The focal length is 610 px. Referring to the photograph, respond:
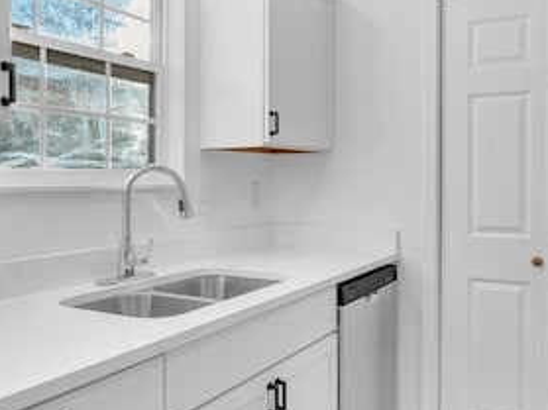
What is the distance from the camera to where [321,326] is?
214 centimetres

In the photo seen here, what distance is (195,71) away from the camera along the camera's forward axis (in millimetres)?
2607

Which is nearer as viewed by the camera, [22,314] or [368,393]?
[22,314]

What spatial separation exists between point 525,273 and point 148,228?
1.59 meters

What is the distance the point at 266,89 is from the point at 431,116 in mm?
788

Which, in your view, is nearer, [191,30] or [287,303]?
[287,303]

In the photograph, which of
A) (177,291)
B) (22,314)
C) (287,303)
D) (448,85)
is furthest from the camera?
(448,85)

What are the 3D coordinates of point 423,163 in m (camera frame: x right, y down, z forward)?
(0.67, -0.19, 2.76)

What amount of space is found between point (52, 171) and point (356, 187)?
1.47 metres

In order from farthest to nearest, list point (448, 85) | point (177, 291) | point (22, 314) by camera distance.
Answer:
point (448, 85), point (177, 291), point (22, 314)

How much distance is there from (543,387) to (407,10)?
1.75 meters

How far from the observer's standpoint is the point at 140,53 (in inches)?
96.1

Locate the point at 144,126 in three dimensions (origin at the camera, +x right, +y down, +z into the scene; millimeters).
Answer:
(-530, -324, 2487)

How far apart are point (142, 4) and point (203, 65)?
35cm

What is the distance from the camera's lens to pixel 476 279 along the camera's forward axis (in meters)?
2.75

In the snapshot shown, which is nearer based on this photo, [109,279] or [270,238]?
[109,279]

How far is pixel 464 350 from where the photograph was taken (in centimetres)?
279

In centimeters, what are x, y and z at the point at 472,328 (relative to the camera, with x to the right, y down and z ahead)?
(88, 54, 276)

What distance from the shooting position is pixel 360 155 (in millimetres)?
2942

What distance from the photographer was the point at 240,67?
2.52 m

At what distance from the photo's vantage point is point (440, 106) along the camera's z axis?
2767 millimetres

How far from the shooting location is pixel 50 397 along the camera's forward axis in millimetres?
1088

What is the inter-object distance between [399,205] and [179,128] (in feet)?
3.51
